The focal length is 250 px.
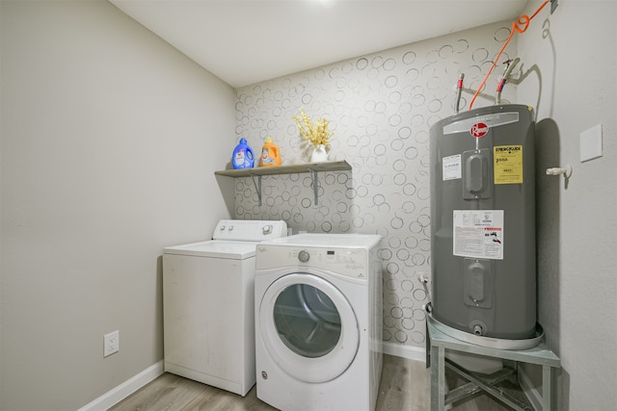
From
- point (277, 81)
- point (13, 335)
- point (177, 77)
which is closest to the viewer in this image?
point (13, 335)

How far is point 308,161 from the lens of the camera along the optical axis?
2.18m

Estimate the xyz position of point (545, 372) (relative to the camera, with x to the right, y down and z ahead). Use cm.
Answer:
(99, 70, 105)

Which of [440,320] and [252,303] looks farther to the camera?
[252,303]

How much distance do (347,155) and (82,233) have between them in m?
1.75

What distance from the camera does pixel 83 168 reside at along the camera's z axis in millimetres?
1336

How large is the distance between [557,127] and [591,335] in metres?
0.85

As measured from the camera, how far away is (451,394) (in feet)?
4.70

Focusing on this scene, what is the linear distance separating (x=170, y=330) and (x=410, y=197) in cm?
189

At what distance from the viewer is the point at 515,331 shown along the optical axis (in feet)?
3.59

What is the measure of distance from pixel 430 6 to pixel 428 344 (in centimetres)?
210

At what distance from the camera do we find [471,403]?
142 centimetres

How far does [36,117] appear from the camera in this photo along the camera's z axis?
1168 millimetres

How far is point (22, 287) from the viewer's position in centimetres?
112

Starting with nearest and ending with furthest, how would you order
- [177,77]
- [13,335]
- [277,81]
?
[13,335], [177,77], [277,81]

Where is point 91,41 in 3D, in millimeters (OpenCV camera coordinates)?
(-1191, -898, 1378)

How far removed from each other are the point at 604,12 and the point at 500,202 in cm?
70

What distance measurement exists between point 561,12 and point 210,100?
2254 millimetres

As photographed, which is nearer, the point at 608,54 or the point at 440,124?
the point at 608,54

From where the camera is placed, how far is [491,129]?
1104 mm

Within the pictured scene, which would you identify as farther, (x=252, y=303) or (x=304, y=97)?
(x=304, y=97)

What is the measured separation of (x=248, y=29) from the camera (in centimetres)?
169

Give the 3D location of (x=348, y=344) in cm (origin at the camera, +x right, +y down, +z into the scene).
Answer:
(19, 67, 122)
